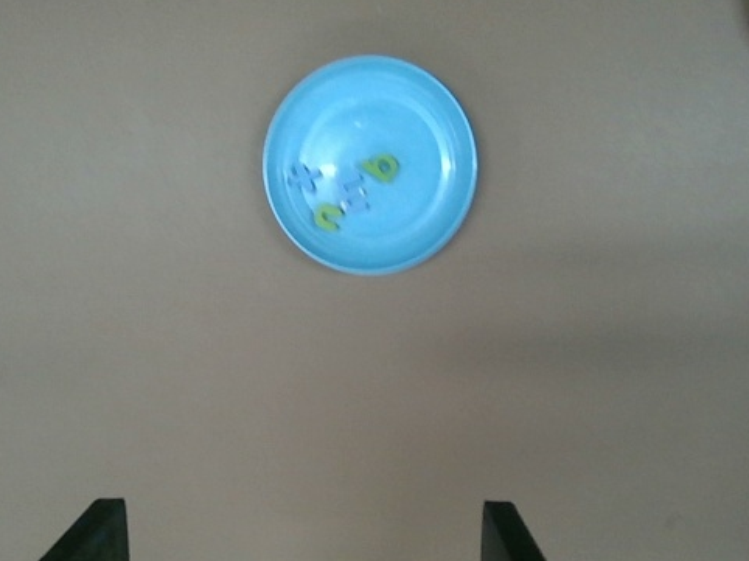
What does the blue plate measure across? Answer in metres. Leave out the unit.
0.20
